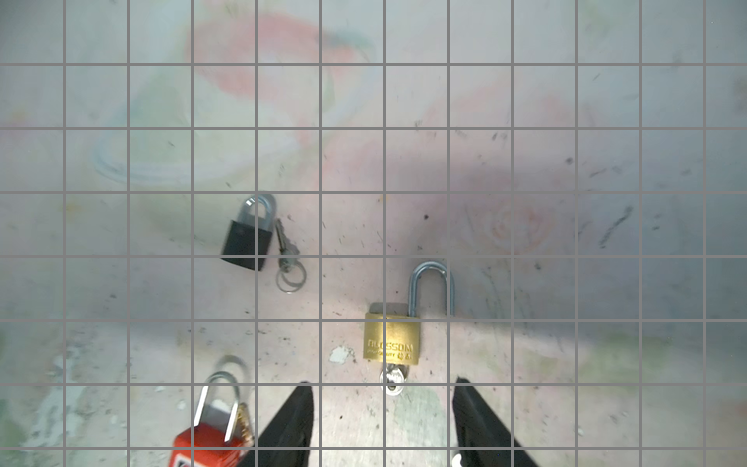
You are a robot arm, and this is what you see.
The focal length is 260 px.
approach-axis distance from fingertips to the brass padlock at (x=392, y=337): 0.061 meters.
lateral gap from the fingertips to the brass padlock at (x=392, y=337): Right 0.009 meters.
